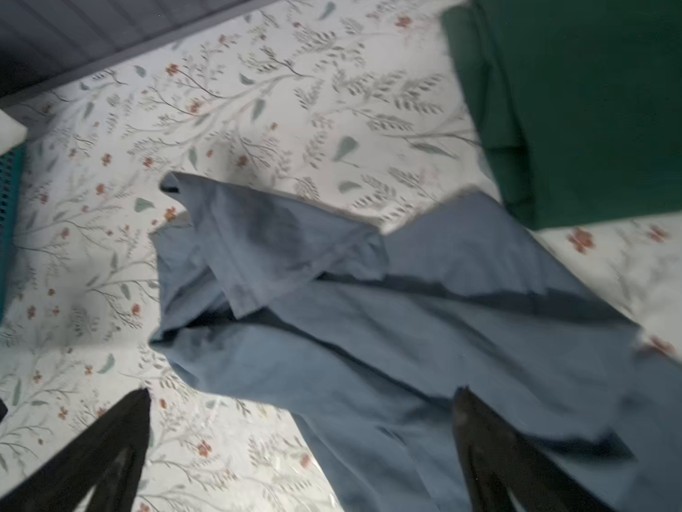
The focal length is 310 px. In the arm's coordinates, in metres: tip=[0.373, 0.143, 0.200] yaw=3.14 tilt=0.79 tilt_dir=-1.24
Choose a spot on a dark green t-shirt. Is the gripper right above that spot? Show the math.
Dark green t-shirt: pixel (612, 86)
Going straight down, the gripper lands at: (364, 354)
Error right in the image ≈ 0.189 m
Error up in the image ≈ 0.174 m
Image right, in the arm's axes = (cos(yaw), sin(yaw)) = (cos(3.14), sin(3.14)) = (-1.000, 0.002)
Image up, in the arm's axes = (-sin(yaw), cos(yaw)) = (-0.002, -1.000)
Move = error right × image right + error up × image up = 0.189 × (-1.000, 0.002) + 0.174 × (-0.002, -1.000) = (-0.189, -0.174) m
Goal = tip + move = (0.373, 0.143) + (-0.189, -0.174) = (0.184, -0.031) m
Length of the move = √((-0.189)² + (-0.174)²) = 0.257 m
Lined up (within 0.02 m)? 0.257 ≥ 0.02, so no
